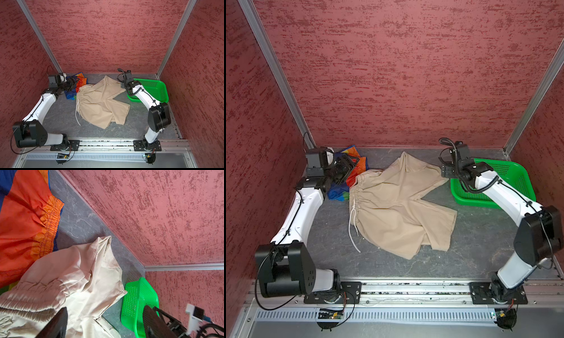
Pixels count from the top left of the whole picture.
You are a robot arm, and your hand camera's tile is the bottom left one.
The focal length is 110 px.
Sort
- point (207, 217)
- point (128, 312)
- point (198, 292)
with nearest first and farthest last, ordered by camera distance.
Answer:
point (207, 217) < point (128, 312) < point (198, 292)

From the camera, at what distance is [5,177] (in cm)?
19.1

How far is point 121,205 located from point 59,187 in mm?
234

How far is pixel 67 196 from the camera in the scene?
35.6 centimetres

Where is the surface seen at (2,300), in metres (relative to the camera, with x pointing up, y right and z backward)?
(-0.060, -0.150, -0.141)

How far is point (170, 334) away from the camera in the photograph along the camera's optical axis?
0.068m

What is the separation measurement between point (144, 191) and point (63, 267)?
351 millimetres

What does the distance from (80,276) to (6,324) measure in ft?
0.431

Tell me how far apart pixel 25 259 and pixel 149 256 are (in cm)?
73.9

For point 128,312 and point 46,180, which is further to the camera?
point 128,312

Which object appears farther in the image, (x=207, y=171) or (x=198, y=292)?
(x=198, y=292)

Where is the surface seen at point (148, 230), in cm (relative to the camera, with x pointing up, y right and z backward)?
(11.0, 17.9, -55.4)

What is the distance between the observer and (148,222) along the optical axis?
502mm

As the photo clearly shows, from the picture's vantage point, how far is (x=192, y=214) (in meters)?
0.427

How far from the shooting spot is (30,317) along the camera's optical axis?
14.2 cm

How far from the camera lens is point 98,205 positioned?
461 mm

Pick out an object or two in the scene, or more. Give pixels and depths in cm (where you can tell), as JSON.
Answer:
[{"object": "rainbow-striped shorts", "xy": [2, 221], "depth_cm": 17.8}, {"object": "beige waistband", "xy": [18, 301], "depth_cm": 14.5}, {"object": "green perforated basket", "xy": [139, 296]}]

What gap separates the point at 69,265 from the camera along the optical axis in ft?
0.701
